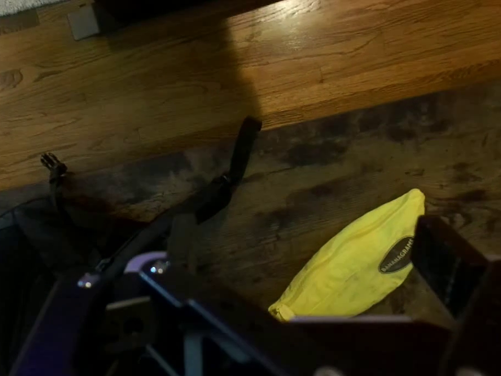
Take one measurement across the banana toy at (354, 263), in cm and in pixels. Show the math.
True size ≈ 8.7 cm
Edge pixels: (333, 236), (383, 298)
Size in pixels = √((383 - 333)² + (298 - 236)²) = 80 px
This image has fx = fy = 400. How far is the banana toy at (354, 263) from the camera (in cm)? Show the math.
Depth = focal length × true size / size in pixels = 400 × 8.7 / 80 = 43.5 cm
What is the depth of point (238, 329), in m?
0.08
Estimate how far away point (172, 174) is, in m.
0.48
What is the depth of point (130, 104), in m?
1.23
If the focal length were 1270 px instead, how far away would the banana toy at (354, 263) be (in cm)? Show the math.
Depth = focal length × true size / size in pixels = 1270 × 8.7 / 80 = 138.1 cm
